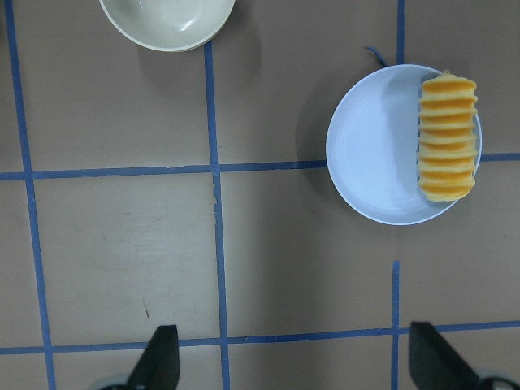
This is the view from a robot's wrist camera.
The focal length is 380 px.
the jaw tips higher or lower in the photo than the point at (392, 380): higher
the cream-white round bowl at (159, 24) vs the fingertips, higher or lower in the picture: higher
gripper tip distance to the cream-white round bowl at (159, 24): 0.421 m
